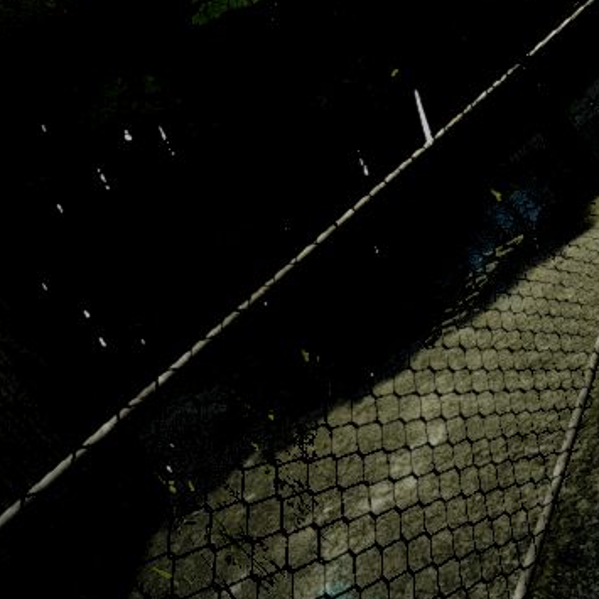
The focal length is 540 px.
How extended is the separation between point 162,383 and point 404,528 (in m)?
2.00

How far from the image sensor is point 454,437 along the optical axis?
333cm

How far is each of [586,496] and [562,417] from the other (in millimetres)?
627

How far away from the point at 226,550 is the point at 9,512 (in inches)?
133

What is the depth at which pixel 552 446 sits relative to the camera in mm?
2673

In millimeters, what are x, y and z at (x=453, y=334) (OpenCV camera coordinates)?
(1334, 341, 4909)

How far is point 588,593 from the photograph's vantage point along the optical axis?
1.86 meters

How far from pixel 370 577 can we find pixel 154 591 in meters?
2.52

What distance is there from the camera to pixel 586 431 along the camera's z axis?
2.62 metres

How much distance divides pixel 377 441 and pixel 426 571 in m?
1.57

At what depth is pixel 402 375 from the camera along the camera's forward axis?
192 inches

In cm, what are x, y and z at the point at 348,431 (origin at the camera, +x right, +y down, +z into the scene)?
(40, 114, 456)

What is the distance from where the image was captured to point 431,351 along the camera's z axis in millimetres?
4904

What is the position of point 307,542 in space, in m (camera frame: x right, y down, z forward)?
(0.04, 1.57, 3.37)

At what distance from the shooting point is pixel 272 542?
368 centimetres

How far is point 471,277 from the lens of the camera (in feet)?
19.9

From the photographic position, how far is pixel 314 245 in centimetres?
194
